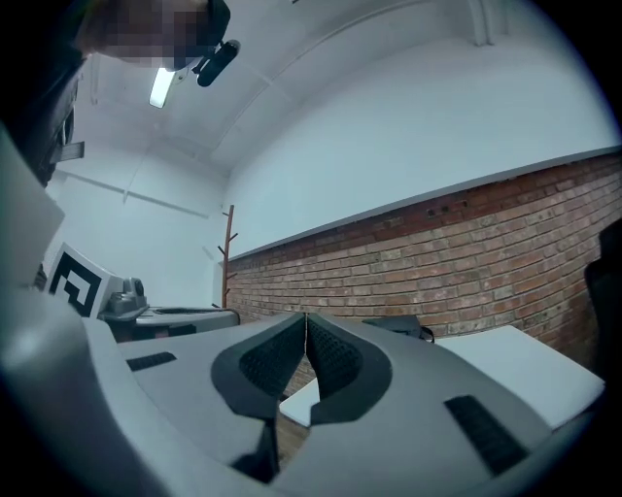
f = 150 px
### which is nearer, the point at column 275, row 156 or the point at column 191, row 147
The point at column 275, row 156

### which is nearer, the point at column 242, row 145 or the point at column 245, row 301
The point at column 245, row 301

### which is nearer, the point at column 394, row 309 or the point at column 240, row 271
The point at column 394, row 309

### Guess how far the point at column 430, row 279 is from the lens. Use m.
0.60 m

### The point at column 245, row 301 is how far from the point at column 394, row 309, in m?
1.49 m

